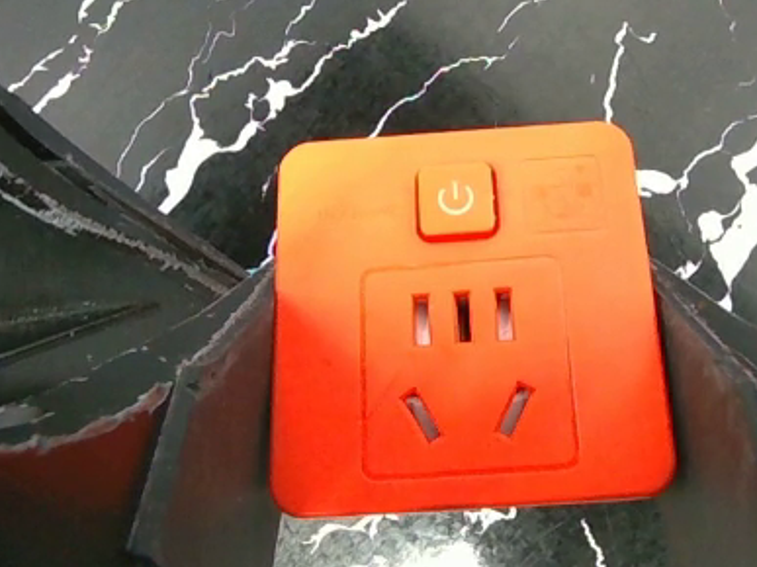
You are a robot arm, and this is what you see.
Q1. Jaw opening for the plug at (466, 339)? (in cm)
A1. 5.8 cm

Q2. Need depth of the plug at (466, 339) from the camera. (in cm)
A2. 11.8 cm

